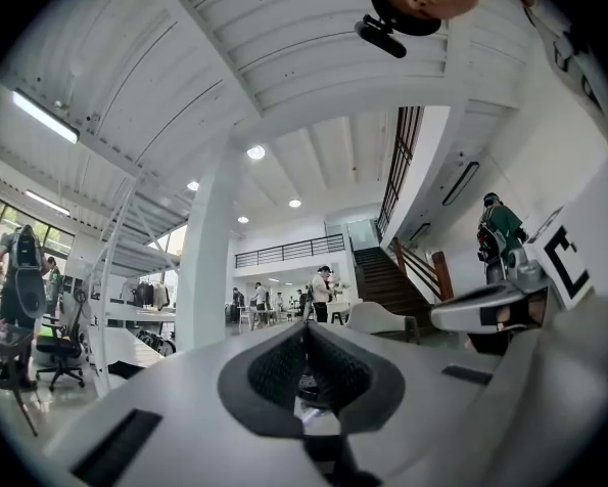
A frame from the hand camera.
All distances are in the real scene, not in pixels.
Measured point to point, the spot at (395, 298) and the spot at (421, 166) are 2.508 metres apart.
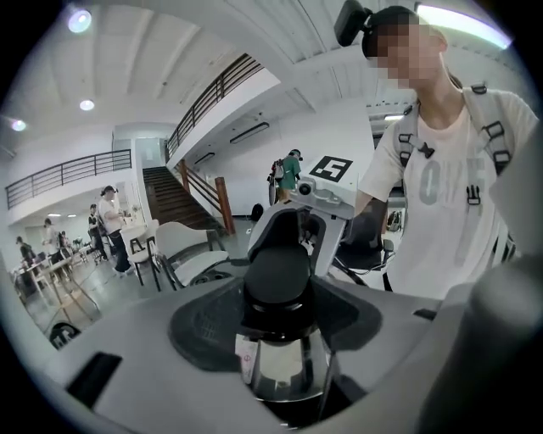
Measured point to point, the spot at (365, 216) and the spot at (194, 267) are 1.665 metres apart.
